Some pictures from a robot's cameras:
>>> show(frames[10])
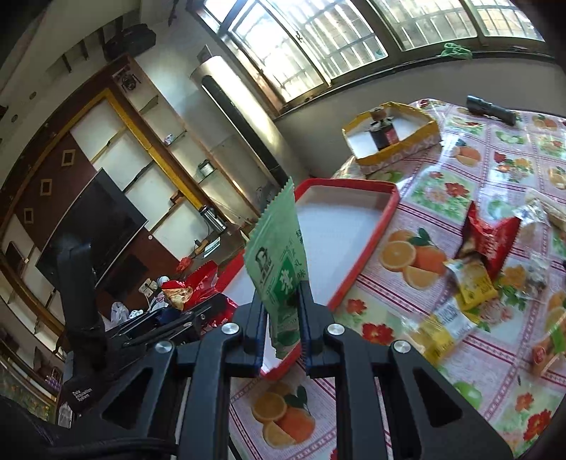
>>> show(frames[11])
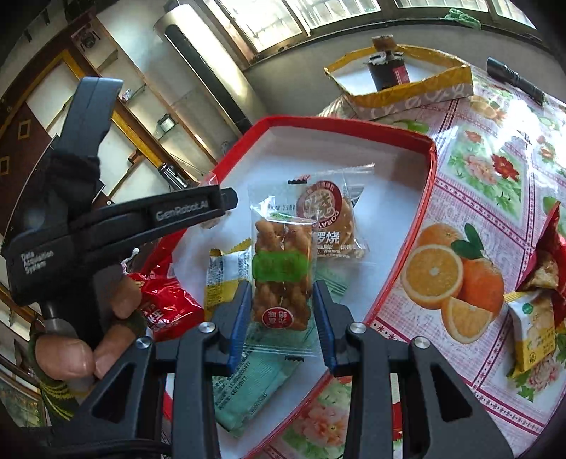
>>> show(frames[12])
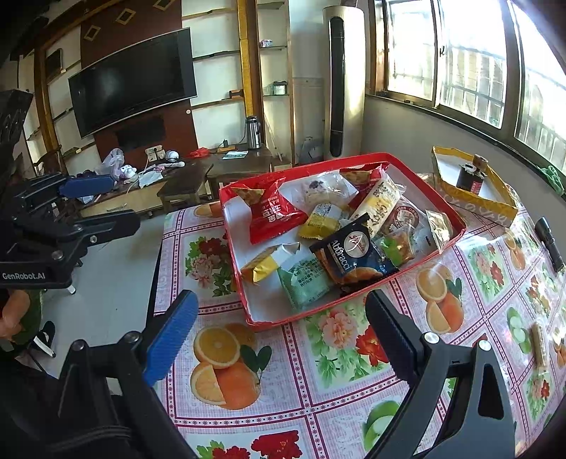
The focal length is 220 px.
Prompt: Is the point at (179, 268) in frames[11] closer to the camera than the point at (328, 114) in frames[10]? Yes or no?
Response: yes

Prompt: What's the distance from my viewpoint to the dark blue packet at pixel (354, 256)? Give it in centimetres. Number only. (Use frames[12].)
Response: 19.1

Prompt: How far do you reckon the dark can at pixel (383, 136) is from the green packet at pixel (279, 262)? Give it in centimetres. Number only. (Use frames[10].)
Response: 39.8

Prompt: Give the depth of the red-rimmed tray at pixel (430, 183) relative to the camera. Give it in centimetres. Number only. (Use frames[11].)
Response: 10.9

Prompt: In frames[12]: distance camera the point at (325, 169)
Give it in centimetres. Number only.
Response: 33.1

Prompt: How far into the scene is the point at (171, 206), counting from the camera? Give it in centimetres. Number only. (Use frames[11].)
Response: 9.5

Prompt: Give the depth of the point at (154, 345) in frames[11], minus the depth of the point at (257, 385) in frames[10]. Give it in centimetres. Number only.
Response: -16.0

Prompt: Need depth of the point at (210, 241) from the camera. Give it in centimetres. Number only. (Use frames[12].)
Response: 27.4

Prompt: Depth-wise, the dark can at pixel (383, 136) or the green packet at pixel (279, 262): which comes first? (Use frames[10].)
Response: green packet

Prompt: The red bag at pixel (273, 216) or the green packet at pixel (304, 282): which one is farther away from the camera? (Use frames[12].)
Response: red bag

